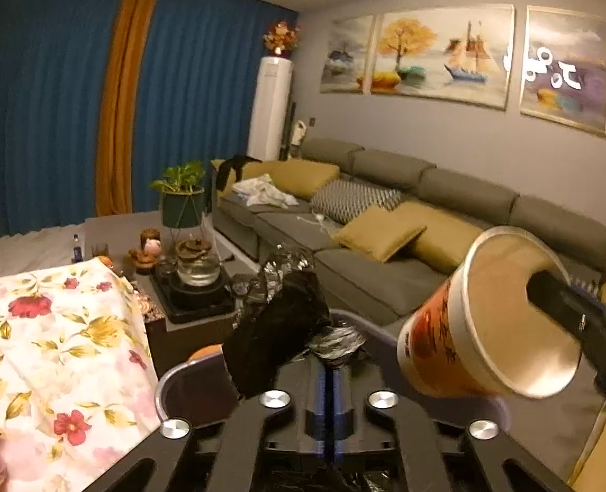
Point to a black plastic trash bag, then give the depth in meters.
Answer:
(276,334), 0.116 meters

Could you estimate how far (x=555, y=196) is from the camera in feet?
4.76

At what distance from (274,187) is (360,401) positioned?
2.66m

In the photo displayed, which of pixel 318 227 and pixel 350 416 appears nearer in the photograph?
pixel 350 416

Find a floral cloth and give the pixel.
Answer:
(43,345)

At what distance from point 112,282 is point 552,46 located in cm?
238.6

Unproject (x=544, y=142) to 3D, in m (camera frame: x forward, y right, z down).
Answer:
(1.457, 1.427, -0.645)

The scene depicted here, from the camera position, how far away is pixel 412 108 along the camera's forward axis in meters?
2.20

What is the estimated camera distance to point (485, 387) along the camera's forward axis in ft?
0.31

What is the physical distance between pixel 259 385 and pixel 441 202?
2.00m

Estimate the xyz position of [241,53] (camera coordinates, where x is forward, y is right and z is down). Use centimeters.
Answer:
(295.1, -69.4, -204.1)

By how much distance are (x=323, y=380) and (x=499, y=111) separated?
7.226 ft

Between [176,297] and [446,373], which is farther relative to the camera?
[176,297]

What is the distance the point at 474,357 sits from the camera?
0.299ft

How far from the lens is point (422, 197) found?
199.1cm

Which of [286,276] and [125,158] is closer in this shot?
[286,276]

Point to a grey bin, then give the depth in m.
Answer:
(175, 387), 0.215 m

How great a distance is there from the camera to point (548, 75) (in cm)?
133.5

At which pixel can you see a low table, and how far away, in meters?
(185, 334), 0.890 meters

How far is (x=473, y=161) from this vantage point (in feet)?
6.15

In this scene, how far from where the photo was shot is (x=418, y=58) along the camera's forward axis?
2062 millimetres
